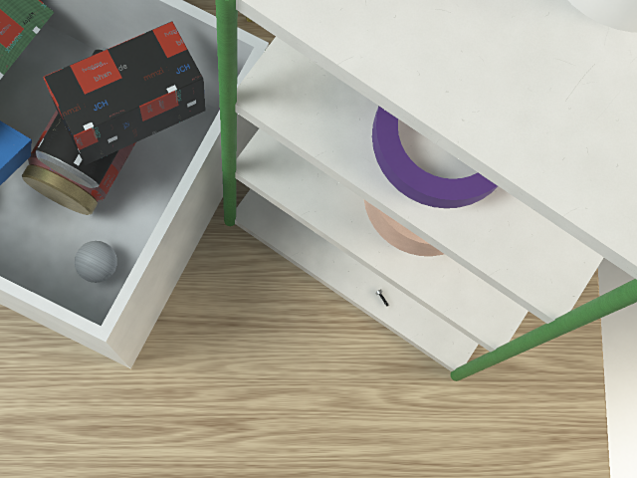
the ball at (96, 261) behind the box at (127, 92) (depth):
149 millimetres
farther of the surface at (287, 180) and the surface at (306, 242):
The surface at (306, 242)
sensor-to-surface at (21, 94) distance:
1148 millimetres
the surface at (81, 229) range from camera:
1121 millimetres
the box at (127, 92) distance from the ball at (96, 261):
219 millimetres
the surface at (128, 365) camera distance:
1073 millimetres
Distance (the surface at (242, 339), the surface at (306, 242)):
121 millimetres
